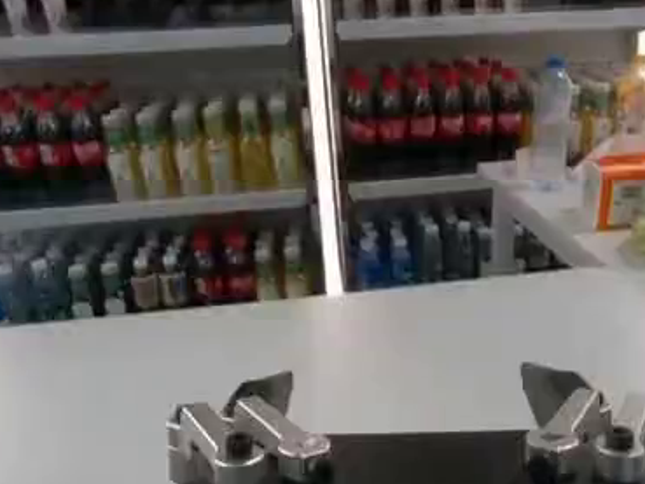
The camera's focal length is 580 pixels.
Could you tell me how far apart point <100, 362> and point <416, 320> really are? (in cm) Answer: 30.1 cm.
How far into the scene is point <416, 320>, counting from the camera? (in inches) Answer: 22.7 in.
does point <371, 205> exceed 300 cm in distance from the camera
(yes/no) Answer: No.
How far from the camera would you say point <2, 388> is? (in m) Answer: 0.535 m.
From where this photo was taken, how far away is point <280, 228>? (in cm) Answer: 157.2 cm.
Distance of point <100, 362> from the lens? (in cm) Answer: 56.0 cm.
